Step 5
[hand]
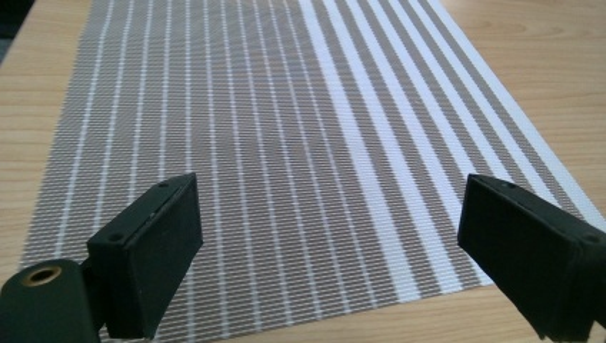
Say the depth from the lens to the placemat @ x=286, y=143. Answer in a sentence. It's roughly 17.5 cm from the lens.
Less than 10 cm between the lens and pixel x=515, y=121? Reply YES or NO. NO
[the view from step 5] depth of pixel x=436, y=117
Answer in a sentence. It's 21.1 cm away.
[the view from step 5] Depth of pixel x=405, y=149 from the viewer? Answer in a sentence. That's 18.9 cm.
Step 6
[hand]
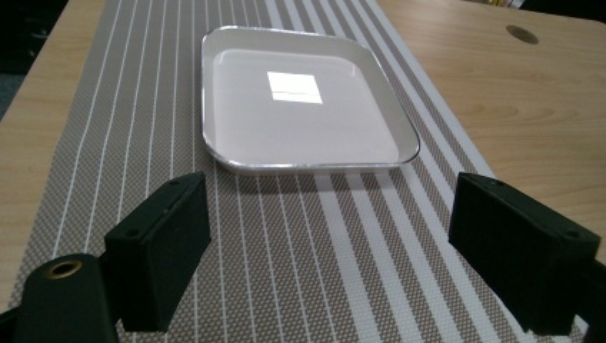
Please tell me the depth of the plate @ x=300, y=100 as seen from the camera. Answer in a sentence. I'd say 24.8 cm.
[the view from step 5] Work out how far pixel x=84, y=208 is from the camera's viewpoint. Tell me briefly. Maybe 13.7 cm.
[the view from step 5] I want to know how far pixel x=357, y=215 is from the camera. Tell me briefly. Somewhere near 15.9 cm.
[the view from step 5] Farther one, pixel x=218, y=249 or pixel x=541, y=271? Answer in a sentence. I think pixel x=218, y=249.
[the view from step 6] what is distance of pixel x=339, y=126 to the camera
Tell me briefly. Approximately 24.0 cm.
